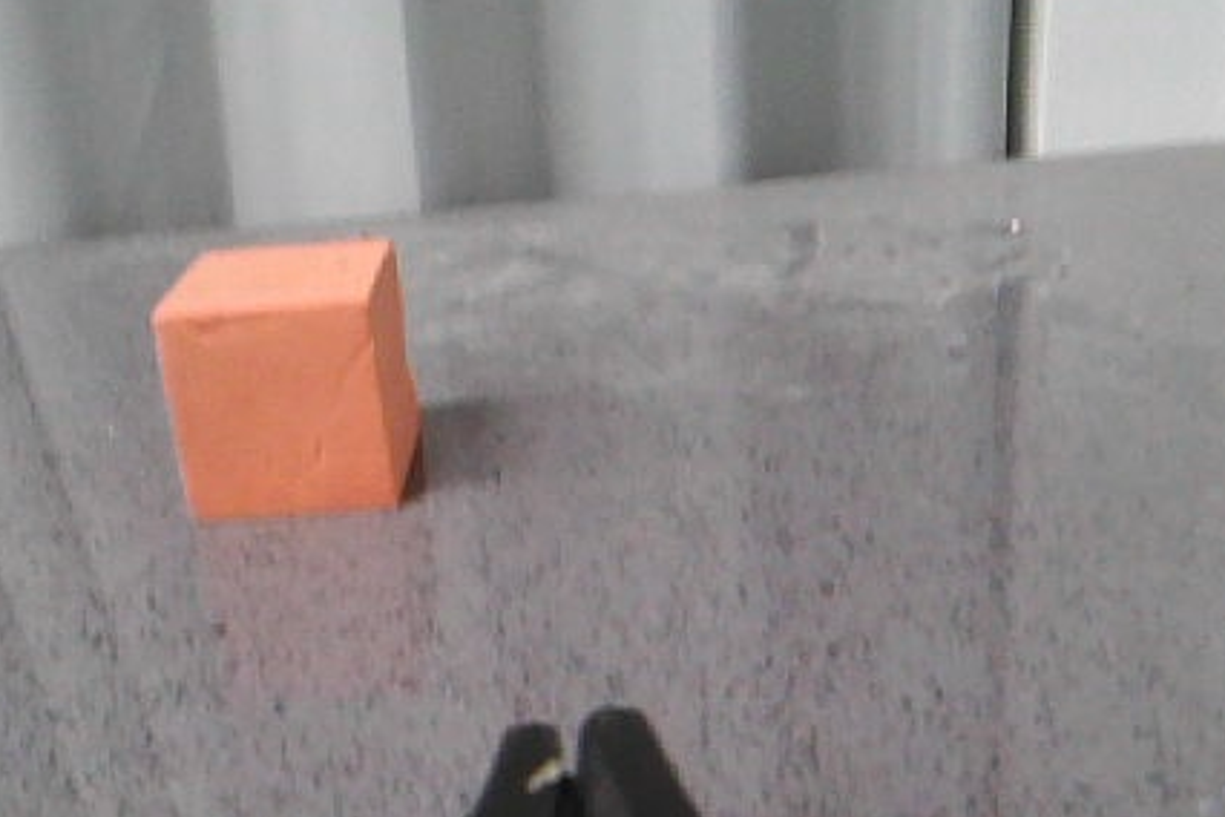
Question: At what distance from the camera does the cube appear (inches)? A rough figure will do. Leave out the unit.
Answer: 15

Question: how wide is the cube, more than 2 inches?
Answer: Yes.

